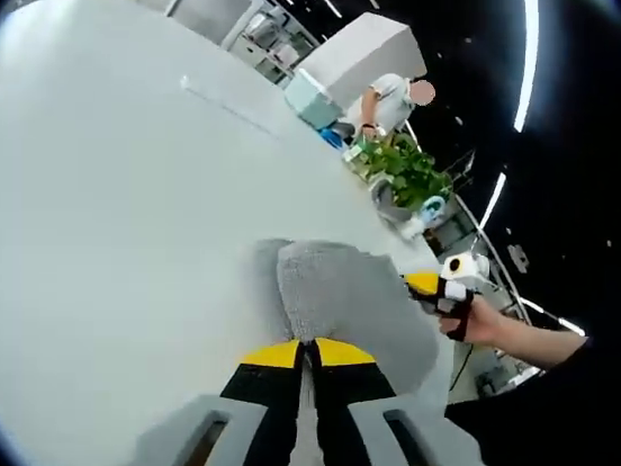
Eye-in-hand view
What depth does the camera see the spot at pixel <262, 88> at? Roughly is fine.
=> ~64 cm
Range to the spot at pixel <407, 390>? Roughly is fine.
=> ~21 cm
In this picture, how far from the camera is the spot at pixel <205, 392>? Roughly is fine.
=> ~9 cm
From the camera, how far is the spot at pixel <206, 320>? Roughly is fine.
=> ~11 cm
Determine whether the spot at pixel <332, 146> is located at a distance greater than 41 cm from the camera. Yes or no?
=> yes
